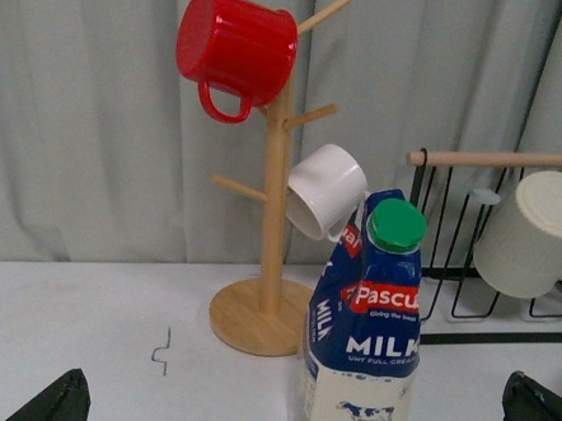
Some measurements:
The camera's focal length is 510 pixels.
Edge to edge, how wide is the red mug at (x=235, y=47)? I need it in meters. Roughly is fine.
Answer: 0.09 meters
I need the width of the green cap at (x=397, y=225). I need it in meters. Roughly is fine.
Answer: 0.03 meters
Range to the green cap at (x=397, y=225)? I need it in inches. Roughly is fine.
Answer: 11 inches
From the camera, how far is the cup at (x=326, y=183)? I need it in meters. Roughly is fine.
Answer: 0.47 meters
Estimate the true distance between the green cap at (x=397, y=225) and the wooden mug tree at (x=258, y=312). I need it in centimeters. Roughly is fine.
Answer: 27 centimeters
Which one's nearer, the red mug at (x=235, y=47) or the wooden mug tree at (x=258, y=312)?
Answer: the red mug
